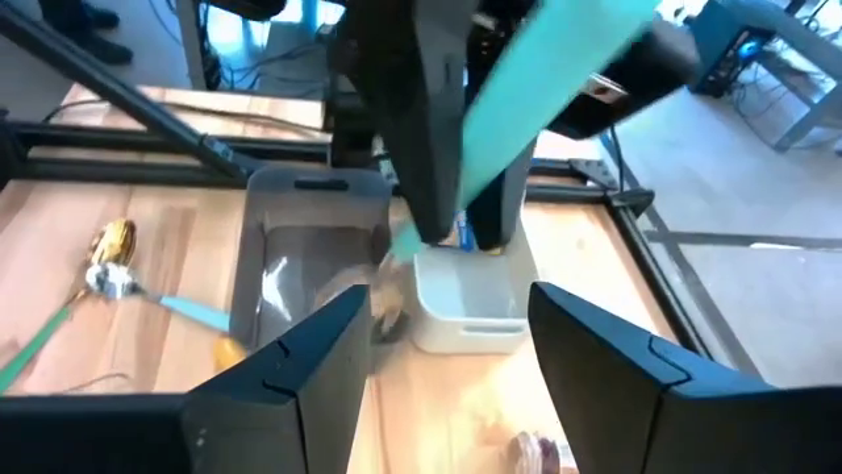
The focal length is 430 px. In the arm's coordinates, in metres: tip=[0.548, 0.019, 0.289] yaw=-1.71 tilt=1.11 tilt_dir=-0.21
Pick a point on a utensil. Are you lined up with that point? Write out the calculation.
Utensil: at (526, 98)
Spot straight below the gripper: below the picture
Gap right in the picture: about 0.007 m
Gap up in the picture: about 0.028 m
Picture right, in the arm's axes = (cos(yaw), sin(yaw)) = (cos(-1.71), sin(-1.71)) = (-0.139, -0.990)
Picture up, in the arm's axes = (-sin(yaw), cos(yaw)) = (0.990, -0.139)
Move = gap right * picture right + gap up * picture up = 0.007 * (-0.139, -0.990) + 0.028 * (0.990, -0.139) = (0.027, -0.011) m
New position = tip + move = (0.548, 0.019) + (0.027, -0.011) = (0.575, 0.008) m
Distance to move = sqrt(0.027^2 + (-0.011)^2) = 0.029 m
Lined up (within 0.02 m)? 0.029 >= 0.02, so no
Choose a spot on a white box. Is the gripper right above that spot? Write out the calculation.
White box: at (467, 296)
Spot straight below the gripper: below the picture
Gap right in the picture: about 0.084 m
Gap up in the picture: about 0.208 m
Picture right, in the arm's axes = (cos(yaw), sin(yaw)) = (cos(-1.71), sin(-1.71)) = (-0.139, -0.990)
Picture up, in the arm's axes = (-sin(yaw), cos(yaw)) = (0.990, -0.139)
Move = gap right * picture right + gap up * picture up = 0.084 * (-0.139, -0.990) + 0.208 * (0.990, -0.139) = (0.194, -0.112) m
New position = tip + move = (0.548, 0.019) + (0.194, -0.112) = (0.742, -0.093) m
Distance to move = sqrt(0.194^2 + (-0.112)^2) = 0.224 m
Lined up (within 0.02 m)? 0.224 >= 0.02, so no
